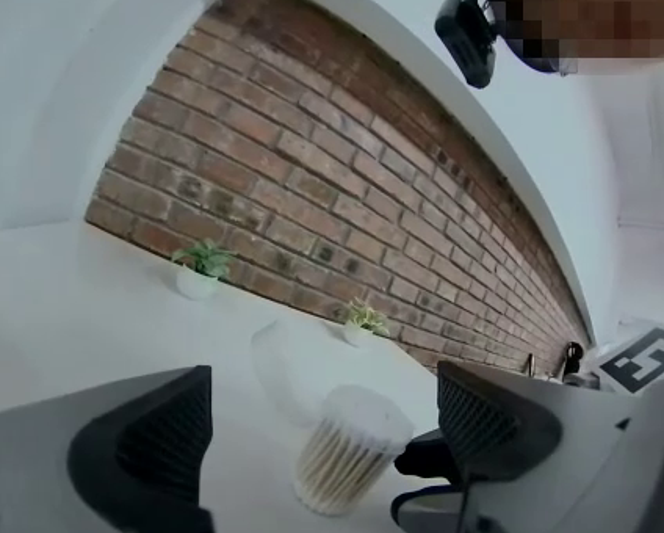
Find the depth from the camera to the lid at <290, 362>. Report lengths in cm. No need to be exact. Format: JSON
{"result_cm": 30}

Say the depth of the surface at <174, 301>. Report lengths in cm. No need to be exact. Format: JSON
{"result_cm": 29}

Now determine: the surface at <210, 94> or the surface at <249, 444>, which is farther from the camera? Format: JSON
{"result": "surface at <210, 94>"}

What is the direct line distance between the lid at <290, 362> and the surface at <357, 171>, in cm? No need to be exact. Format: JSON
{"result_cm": 44}

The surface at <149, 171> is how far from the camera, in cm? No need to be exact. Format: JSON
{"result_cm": 36}

